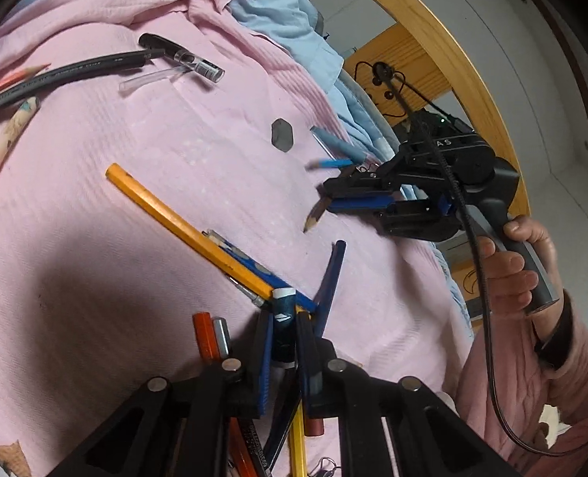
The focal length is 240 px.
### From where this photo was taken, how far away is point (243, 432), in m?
Point (243, 432) sits about 0.078 meters away.

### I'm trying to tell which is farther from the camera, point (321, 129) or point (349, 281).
Point (321, 129) lies farther out.

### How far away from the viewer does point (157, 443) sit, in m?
Close to 0.039 meters.

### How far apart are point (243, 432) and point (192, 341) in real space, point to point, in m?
It's about 0.047 meters.

